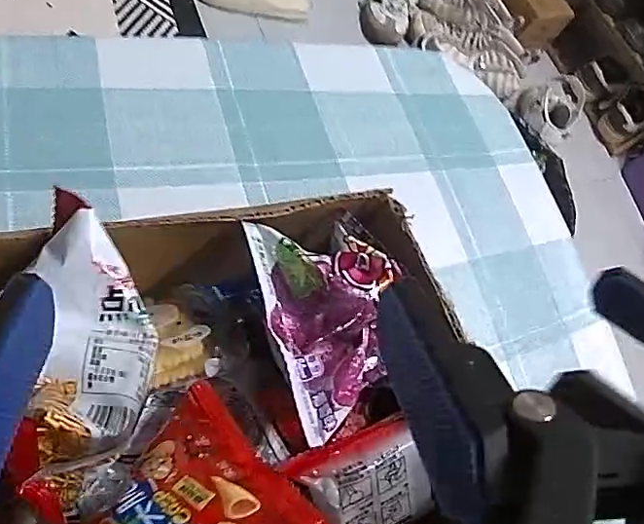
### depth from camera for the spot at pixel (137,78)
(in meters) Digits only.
0.377

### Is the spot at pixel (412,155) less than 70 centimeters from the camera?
yes

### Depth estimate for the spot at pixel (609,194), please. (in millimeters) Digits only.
1630

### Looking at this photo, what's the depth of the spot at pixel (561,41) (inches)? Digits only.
69.1

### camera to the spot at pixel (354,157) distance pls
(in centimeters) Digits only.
43.3

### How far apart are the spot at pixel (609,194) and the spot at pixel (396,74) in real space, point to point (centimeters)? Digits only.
138.0

